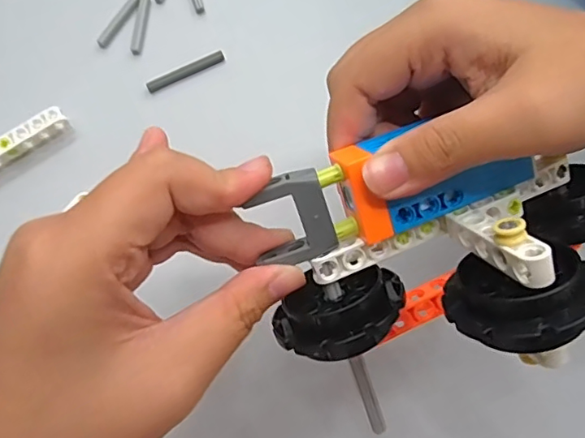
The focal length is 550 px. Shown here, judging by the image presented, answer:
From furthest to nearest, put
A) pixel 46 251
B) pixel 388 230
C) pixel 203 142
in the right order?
pixel 203 142 > pixel 388 230 > pixel 46 251

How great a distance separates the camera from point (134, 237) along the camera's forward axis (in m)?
0.158

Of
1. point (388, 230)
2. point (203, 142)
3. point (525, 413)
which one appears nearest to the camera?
point (388, 230)

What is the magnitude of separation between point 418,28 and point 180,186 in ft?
0.298

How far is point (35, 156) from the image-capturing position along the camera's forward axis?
0.329 m

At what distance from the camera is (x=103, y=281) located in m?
0.155

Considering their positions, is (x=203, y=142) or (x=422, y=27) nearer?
(x=422, y=27)

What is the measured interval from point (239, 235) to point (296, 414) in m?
0.138

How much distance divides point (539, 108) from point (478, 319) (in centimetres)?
6.5

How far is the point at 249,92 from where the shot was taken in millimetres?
332

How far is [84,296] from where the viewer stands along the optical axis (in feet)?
0.504

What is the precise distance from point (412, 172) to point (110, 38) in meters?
0.246

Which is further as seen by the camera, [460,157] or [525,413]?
[525,413]

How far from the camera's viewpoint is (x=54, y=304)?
0.500 ft

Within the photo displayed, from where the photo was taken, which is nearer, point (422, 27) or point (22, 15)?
point (422, 27)

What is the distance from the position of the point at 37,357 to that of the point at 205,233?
0.198 feet

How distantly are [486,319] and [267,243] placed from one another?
7.7 centimetres

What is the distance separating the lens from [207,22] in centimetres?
34.1

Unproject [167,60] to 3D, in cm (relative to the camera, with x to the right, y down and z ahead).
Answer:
(-7.6, -9.8, 33.6)

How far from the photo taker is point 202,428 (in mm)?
290

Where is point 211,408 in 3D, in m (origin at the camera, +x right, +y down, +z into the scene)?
(-0.040, 0.096, 0.291)

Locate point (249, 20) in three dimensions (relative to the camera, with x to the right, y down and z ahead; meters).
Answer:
(-0.027, -0.126, 0.340)

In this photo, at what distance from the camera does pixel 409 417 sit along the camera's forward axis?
286 mm
